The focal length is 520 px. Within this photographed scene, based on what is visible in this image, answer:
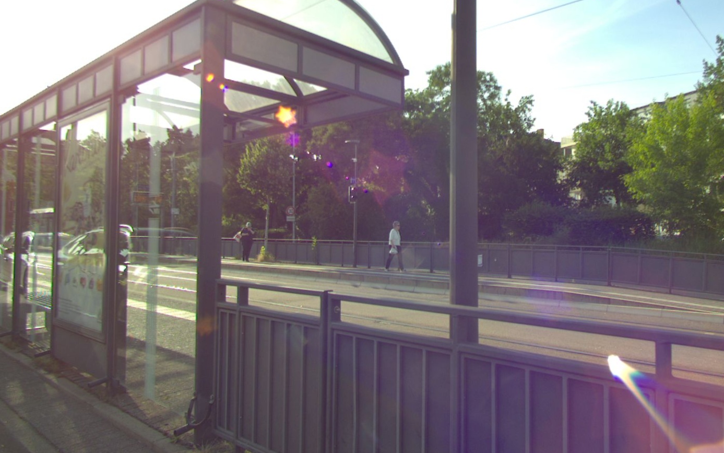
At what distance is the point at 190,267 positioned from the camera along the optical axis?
72.7 feet

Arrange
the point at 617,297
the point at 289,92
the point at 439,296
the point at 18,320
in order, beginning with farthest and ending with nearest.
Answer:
the point at 439,296 → the point at 617,297 → the point at 18,320 → the point at 289,92

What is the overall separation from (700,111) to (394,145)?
14.9 m

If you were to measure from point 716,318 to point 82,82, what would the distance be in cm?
981

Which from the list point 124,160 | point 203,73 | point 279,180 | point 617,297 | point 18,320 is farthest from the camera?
point 279,180

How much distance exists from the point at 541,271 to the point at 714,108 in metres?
15.7

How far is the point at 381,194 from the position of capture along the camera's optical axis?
115 feet

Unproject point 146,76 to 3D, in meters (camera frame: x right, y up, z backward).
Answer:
(-1.49, 1.02, -3.72)

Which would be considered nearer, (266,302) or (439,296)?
(266,302)

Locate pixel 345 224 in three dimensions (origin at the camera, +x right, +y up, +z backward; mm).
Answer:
(-990, 90, -32129)

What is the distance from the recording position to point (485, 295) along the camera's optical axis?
11986 mm

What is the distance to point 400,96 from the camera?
14.3 ft

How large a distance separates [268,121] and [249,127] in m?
0.92

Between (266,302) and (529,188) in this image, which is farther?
(529,188)

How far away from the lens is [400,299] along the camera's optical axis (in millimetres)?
12215

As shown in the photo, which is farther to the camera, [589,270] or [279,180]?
[279,180]

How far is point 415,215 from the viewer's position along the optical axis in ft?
103

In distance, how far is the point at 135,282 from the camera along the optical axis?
17.1 meters

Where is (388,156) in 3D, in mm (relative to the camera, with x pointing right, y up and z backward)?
(1530, 3816, -29146)

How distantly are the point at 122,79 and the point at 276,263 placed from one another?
18.8 meters

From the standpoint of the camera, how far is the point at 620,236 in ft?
75.1

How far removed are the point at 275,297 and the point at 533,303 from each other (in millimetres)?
6038

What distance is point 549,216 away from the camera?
1031 inches
